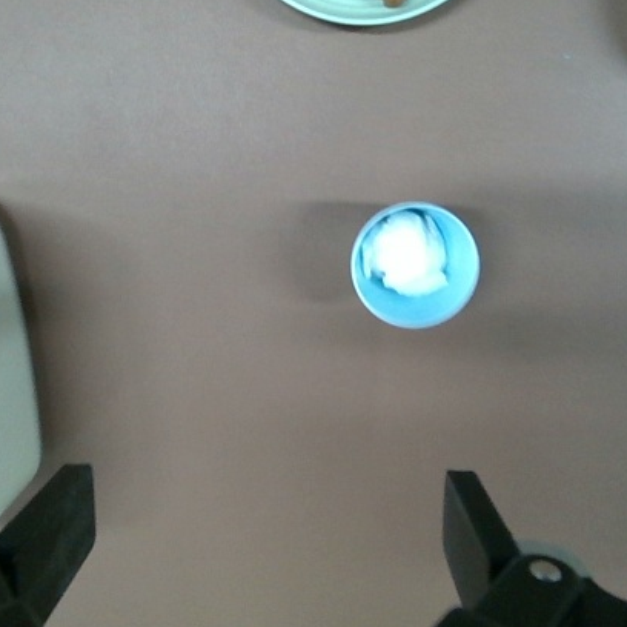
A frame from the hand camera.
aim check on the patched cup at [415, 265], tolerance 4 centimeters
No
How far must the jaws travel forward to reach the level of the patched cup at [415, 265] (centimeters)?
25.5 centimeters along the approach axis.
